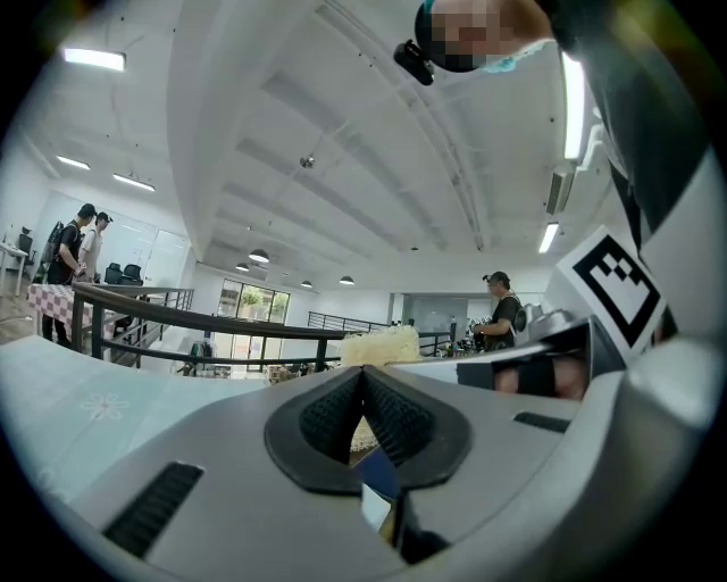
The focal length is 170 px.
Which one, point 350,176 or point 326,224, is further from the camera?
point 326,224

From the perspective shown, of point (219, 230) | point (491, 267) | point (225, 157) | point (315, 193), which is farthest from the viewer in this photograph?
point (219, 230)

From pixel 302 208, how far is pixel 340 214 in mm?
951

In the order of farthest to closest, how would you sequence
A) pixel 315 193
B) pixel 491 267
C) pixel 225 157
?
pixel 491 267, pixel 315 193, pixel 225 157

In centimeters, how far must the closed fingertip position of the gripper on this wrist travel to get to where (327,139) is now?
298.1

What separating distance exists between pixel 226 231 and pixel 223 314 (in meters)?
2.895

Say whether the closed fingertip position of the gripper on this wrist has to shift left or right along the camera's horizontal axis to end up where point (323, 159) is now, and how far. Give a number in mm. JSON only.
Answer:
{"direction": "left", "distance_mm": 677}

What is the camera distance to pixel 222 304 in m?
5.072

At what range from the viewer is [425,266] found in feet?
16.648

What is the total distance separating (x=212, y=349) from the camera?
16.168 ft

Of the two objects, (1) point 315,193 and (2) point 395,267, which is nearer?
(1) point 315,193

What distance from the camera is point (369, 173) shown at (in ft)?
8.385

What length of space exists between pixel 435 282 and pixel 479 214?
2386 mm

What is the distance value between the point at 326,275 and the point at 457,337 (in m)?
5.162

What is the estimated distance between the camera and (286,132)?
78.95 inches

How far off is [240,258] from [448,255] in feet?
23.789

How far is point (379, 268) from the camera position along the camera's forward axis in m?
5.858

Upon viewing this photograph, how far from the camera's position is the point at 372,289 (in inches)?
229.23

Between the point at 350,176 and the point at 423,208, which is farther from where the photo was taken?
the point at 423,208

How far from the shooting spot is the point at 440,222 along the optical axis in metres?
3.806

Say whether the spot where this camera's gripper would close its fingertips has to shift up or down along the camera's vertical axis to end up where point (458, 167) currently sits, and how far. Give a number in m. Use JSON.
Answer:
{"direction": "up", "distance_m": 1.727}

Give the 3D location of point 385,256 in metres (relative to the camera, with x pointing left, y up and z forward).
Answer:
(-0.846, 0.987, 5.846)

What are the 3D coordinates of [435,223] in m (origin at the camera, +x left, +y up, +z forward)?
(-1.836, 1.516, 3.893)

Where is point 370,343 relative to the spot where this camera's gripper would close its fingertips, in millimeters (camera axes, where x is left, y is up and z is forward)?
(0, 7, 21)

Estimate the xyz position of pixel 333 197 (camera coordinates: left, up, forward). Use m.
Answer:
(0.623, 1.958, 3.553)

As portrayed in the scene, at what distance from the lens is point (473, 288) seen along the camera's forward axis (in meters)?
4.212

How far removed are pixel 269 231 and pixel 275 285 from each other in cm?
211.4
